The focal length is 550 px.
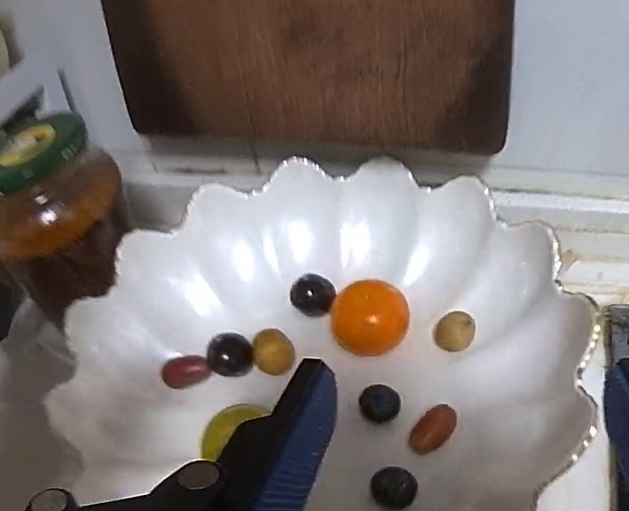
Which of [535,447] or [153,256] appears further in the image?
[153,256]

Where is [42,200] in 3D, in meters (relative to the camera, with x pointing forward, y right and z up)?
(0.298, -0.166, 0.029)

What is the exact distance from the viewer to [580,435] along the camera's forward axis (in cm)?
18.9

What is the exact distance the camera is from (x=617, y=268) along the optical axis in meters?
0.330

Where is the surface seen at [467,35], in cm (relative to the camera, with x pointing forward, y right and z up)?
(25.4, 7.3, 11.2)

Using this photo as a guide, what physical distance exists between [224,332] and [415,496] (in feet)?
0.522

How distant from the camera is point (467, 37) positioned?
255mm

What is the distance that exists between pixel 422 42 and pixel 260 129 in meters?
0.122

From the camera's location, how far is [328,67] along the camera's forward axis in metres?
0.297

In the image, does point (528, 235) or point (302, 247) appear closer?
point (528, 235)

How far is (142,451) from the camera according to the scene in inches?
10.86

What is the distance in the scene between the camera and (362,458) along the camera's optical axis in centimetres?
26.9

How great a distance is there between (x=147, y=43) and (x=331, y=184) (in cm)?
15.7

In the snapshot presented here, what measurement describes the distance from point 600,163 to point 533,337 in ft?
0.426

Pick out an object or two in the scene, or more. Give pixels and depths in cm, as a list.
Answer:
- dark blueberry (394, 486): 24.4 cm
- white scalloped bowl (374, 205): 35.7 cm
- red date (185, 371): 32.0 cm

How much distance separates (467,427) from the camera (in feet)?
0.866

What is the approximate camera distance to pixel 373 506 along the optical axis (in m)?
0.249

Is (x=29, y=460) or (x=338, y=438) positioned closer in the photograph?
(x=338, y=438)
